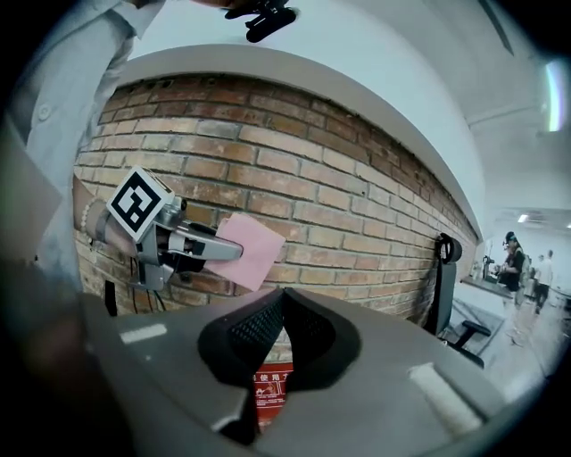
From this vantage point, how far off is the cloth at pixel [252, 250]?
212 millimeters

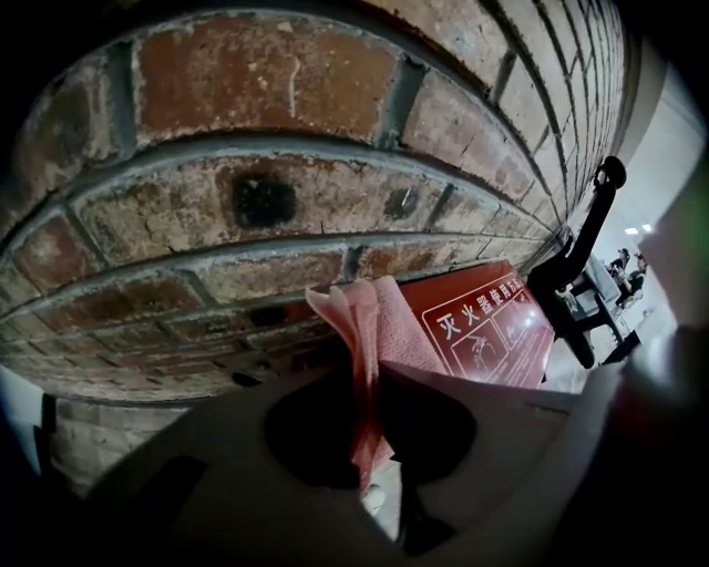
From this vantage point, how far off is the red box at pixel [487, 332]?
152 millimeters

